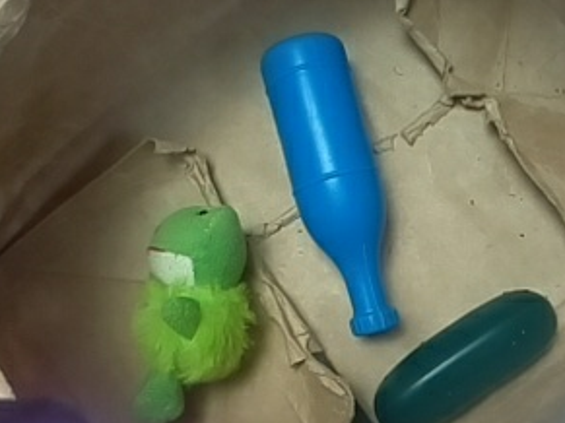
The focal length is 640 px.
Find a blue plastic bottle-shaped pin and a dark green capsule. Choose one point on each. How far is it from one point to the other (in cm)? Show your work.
Blue plastic bottle-shaped pin: pixel (331, 173), depth: about 22.6 cm
Dark green capsule: pixel (466, 359), depth: about 22.1 cm
Difference in the image plane: about 8.0 cm
Depth difference = 22.6 - 22.1 = 0.5 cm
Straight-line distance = sqrt(difference in the image plane^2 + depth difference^2) = sqrt(8.0^2 + 0.5^2) = 8.0 cm
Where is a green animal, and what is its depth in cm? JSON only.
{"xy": [199, 311], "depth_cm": 21.5}
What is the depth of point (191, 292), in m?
0.217
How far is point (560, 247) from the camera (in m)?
0.240
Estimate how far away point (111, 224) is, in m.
0.256
